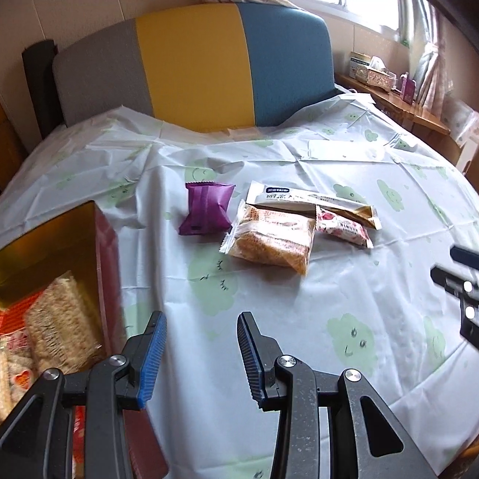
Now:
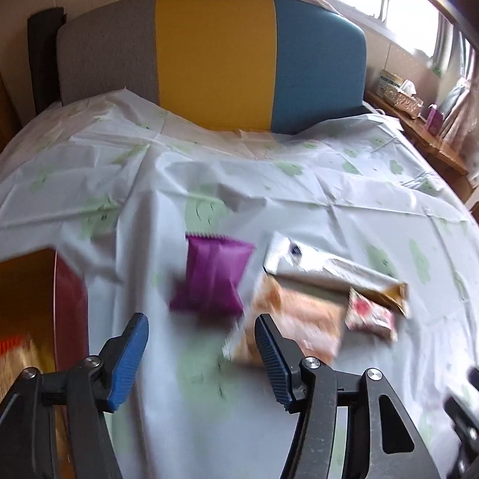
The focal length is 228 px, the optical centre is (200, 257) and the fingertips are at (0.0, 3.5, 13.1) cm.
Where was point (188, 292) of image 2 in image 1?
[191, 218]
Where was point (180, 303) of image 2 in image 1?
[186, 228]
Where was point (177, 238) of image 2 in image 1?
[180, 191]
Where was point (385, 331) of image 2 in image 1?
[359, 239]
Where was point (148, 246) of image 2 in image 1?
[160, 198]
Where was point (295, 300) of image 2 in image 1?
[270, 215]
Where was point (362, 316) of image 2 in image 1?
[330, 224]
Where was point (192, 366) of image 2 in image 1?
[199, 269]
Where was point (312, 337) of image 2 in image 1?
[286, 234]
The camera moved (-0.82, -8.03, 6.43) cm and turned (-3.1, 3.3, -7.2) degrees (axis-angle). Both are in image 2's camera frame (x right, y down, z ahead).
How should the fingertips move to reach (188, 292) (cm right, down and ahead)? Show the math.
In image 1: (191, 218)
Lens distortion: small
Corrected for the turn = (191, 218) rotated by (3.1, -3.3, 7.2) degrees = (183, 203)
Shift in y = 203 - 292 = -89 px
Pixels from centre = 203 - 257 = -54 px
Depth = (focal length * move down - pixels from centre * move ahead) / shift = (228 * (-8.03) - (-54) * 6.43) / (-89) = (-1830.84 - (-347.22)) / (-89) = -1483.62 / (-89) = 16.7 cm
Right of the camera = (x - centre x) * depth / focal length = (188 - 200) * 16.7 / 228 = -0.9 cm
Down from the camera = (y - centre y) * depth / focal length = (292 - 257) * 16.7 / 228 = 2.6 cm
From the fingertips = (right, down, depth) - fingertips = (-0.9, 2.6, 16.7) - (0.0, 3.5, 13.1) = (-0.9, -0.9, 3.6) cm
Between the fingers? no
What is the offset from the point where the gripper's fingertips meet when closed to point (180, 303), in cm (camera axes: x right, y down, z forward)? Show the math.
In image 1: (186, 228)
Lens distortion: small
Corrected for the turn = (186, 228) rotated by (3.1, -3.3, 7.2) degrees = (177, 213)
Shift in y = 213 - 303 = -90 px
Pixels from centre = 213 - 257 = -44 px
Depth = (focal length * move down - pixels from centre * move ahead) / shift = (228 * (-8.03) - (-44) * 6.43) / (-90) = (-1830.84 - (-282.92)) / (-90) = -1547.92 / (-90) = 17.2 cm
Right of the camera = (x - centre x) * depth / focal length = (180 - 200) * 17.2 / 228 = -1.5 cm
Down from the camera = (y - centre y) * depth / focal length = (303 - 257) * 17.2 / 228 = 3.5 cm
From the fingertips = (right, down, depth) - fingertips = (-1.5, 3.5, 17.2) - (0.0, 3.5, 13.1) = (-1.5, 0.0, 4.1) cm
Between the fingers? no
